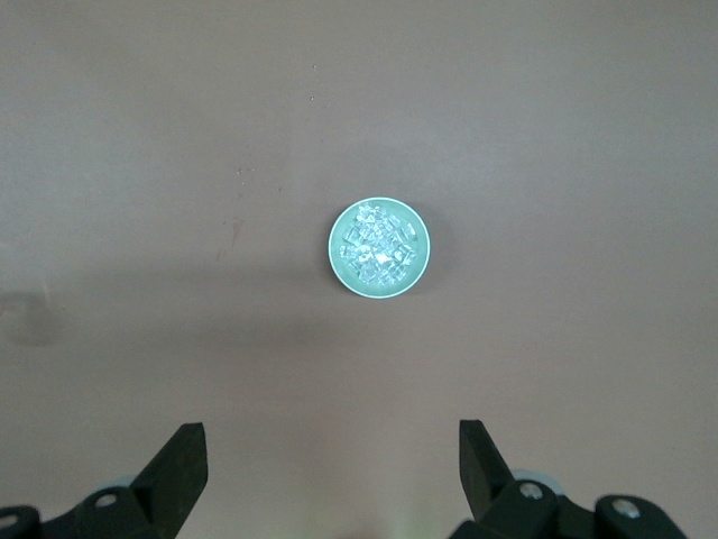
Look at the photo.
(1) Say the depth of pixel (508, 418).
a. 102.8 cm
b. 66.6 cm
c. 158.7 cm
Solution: b. 66.6 cm
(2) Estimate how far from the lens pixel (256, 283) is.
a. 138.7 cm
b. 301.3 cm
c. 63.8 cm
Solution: c. 63.8 cm
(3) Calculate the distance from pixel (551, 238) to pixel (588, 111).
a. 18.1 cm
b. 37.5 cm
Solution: a. 18.1 cm
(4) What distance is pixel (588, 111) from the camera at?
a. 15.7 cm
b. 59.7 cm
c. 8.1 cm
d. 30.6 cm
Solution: b. 59.7 cm
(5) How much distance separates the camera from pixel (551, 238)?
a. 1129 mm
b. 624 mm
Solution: b. 624 mm
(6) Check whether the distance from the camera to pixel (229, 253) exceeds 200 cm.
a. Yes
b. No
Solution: b. No
